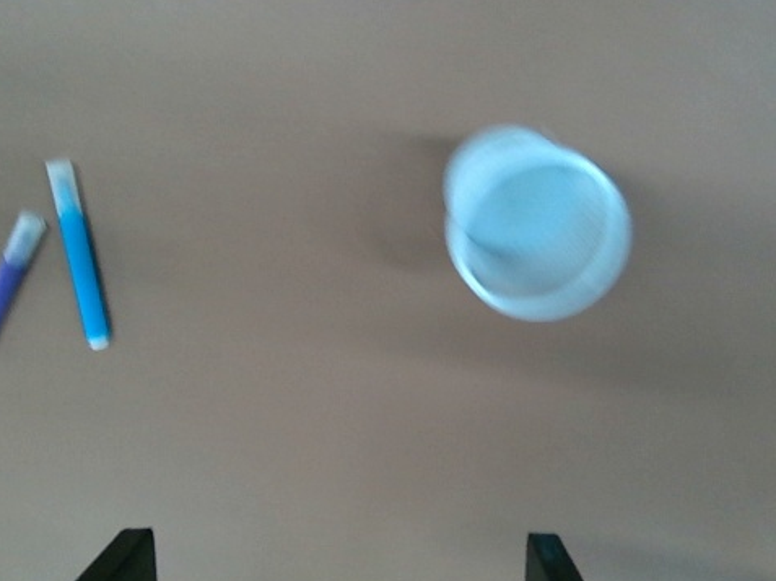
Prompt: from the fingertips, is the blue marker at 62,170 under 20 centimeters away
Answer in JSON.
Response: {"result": false}

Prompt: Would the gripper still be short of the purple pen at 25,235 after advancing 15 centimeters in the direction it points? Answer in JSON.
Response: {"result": true}

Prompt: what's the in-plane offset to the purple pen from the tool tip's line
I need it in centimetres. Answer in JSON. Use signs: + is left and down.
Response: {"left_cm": 23.5, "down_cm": -8.5}

